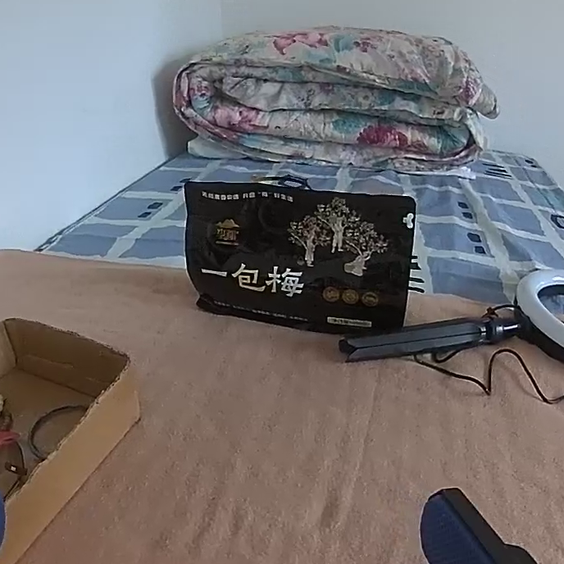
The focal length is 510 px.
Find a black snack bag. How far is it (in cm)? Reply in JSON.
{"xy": [275, 254], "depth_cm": 50.6}
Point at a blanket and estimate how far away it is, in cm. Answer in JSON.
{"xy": [334, 95], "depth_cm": 101.5}
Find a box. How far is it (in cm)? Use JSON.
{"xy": [42, 369], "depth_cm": 47.7}
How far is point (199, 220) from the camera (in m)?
0.52
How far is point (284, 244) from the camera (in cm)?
50.0
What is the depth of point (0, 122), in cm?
67.6
